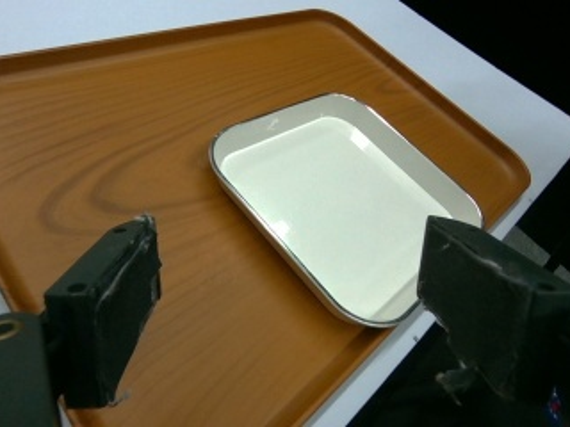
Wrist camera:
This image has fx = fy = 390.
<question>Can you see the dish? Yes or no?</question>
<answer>Yes.</answer>
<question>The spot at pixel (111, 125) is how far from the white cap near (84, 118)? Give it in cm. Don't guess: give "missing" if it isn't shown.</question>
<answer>missing</answer>
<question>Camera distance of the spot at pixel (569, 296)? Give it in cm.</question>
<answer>It's roughly 6.7 cm from the lens.</answer>
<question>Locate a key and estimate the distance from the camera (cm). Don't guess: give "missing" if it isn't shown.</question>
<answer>missing</answer>
